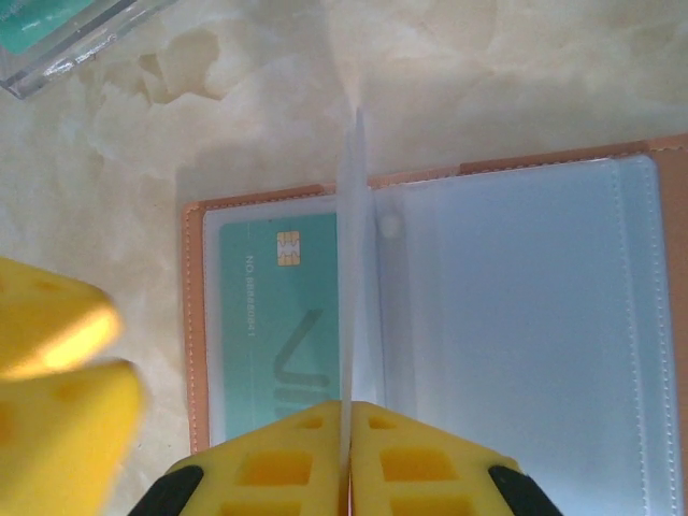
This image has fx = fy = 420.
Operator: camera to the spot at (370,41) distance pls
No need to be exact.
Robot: 13 cm.
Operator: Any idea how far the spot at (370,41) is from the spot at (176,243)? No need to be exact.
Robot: 10 cm.
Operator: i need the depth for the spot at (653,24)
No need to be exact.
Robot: 10 cm.
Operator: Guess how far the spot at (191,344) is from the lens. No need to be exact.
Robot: 16 cm.
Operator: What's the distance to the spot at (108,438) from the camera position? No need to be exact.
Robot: 8 cm.
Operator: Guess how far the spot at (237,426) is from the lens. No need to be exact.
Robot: 15 cm.
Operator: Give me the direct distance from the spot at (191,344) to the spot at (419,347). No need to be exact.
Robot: 9 cm.
